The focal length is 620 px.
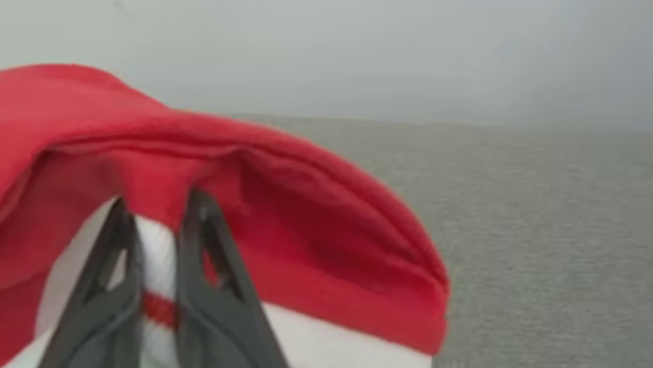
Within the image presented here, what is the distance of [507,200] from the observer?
0.36 meters

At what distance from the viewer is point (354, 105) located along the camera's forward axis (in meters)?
0.54

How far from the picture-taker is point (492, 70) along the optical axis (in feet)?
1.77

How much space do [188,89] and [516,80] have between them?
0.26m

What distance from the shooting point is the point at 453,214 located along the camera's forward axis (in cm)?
33.5

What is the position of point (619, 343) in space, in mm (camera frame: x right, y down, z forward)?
(109, 61, 273)

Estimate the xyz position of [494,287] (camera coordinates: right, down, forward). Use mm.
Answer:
(68, 43, 291)

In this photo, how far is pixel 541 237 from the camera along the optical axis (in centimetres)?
32.7

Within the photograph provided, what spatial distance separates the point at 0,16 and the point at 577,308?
430 mm

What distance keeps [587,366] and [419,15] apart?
312mm

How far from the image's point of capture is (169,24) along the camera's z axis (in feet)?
1.55

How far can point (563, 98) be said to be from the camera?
0.56m

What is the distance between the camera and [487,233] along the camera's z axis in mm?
325

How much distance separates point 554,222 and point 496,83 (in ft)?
0.75

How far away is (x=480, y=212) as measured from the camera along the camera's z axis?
34.1cm

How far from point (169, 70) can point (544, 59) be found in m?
0.30

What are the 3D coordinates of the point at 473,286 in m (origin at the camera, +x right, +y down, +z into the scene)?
(0.060, 0.043, 0.290)
